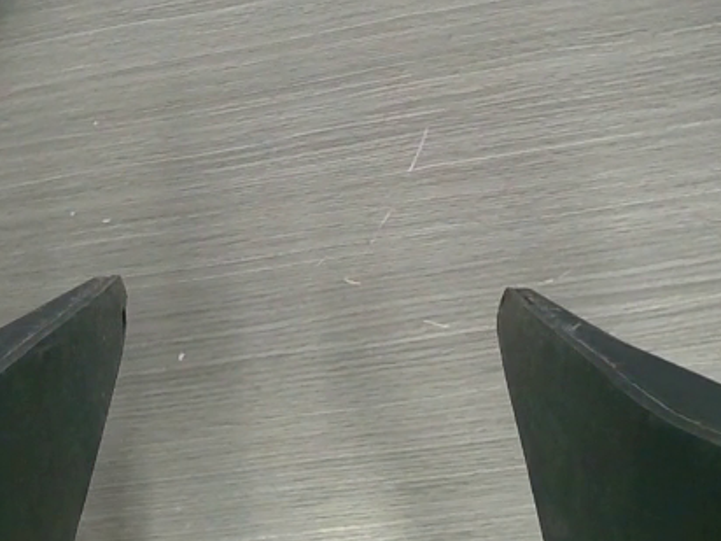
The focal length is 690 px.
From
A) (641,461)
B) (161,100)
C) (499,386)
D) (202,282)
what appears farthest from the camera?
(161,100)

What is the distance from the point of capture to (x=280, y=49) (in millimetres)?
397

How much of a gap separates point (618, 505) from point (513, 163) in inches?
11.34

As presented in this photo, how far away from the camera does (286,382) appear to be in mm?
345

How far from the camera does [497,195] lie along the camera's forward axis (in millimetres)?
362

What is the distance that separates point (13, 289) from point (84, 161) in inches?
3.26

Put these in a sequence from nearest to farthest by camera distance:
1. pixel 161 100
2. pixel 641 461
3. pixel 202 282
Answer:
pixel 641 461
pixel 202 282
pixel 161 100

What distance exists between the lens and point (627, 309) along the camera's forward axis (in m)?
0.34

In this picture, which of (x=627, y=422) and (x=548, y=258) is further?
(x=548, y=258)

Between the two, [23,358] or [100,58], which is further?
[100,58]

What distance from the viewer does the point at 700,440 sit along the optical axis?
0.245ft

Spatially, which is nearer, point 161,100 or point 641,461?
point 641,461

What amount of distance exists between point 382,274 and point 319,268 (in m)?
0.03

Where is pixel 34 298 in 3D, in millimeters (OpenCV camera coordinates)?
(-180, 15, 369)

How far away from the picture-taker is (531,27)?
0.39 m

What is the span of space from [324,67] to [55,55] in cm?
17.3

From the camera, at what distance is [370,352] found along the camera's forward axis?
345 millimetres

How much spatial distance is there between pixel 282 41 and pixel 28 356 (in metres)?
0.33

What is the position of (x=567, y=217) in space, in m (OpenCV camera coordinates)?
(0.105, -0.027, 0.355)

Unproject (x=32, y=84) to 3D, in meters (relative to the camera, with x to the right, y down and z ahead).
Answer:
(-0.204, -0.115, 0.407)

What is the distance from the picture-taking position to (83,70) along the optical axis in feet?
1.33

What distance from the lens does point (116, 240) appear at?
1.226 feet

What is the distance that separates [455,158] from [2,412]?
0.30 m
